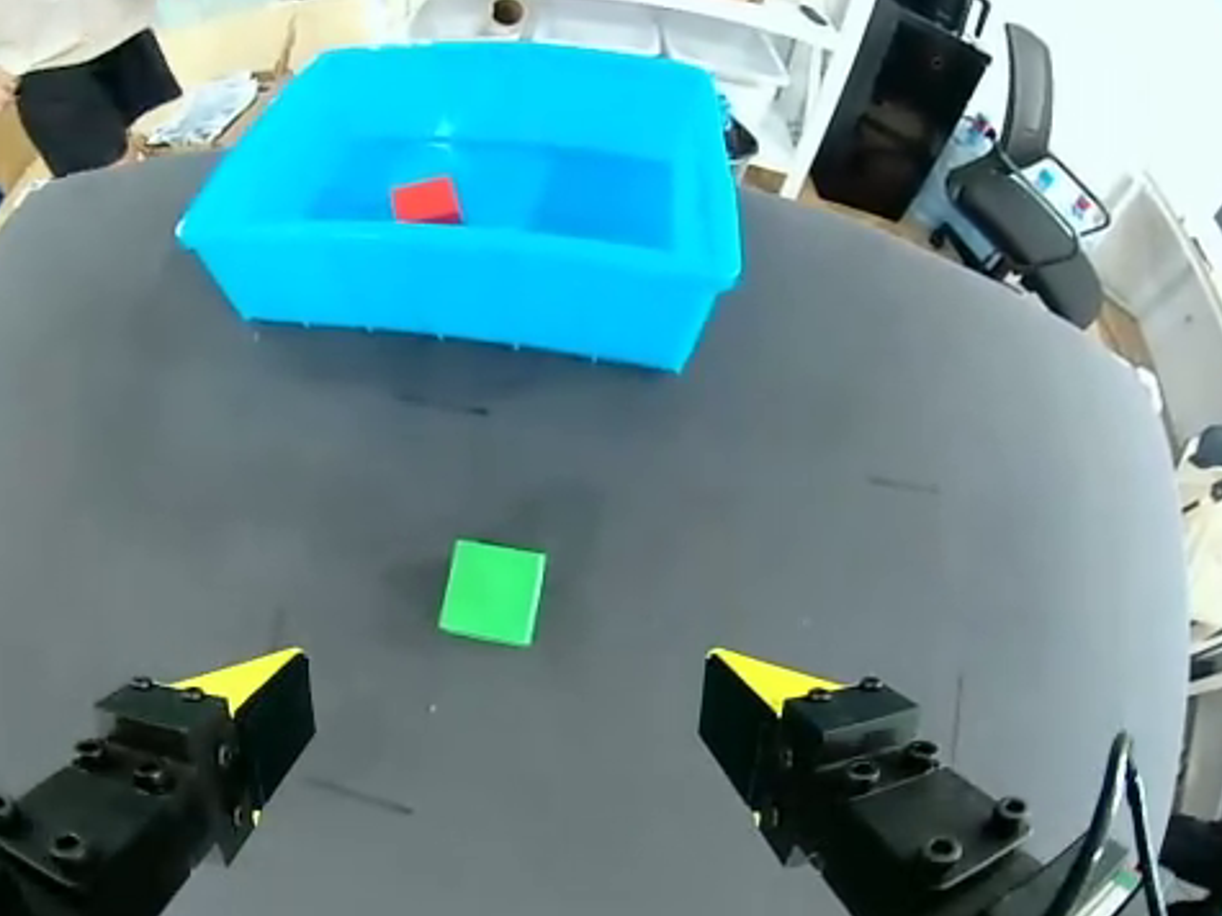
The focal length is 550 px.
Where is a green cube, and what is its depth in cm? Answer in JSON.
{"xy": [495, 582], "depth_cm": 16.8}
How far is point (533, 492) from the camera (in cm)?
20.8
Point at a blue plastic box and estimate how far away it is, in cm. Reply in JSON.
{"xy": [592, 248], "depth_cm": 16.7}
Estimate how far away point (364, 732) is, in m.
0.174
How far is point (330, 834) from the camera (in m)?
0.159
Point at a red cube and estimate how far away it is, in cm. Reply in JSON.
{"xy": [425, 201], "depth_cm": 22.6}
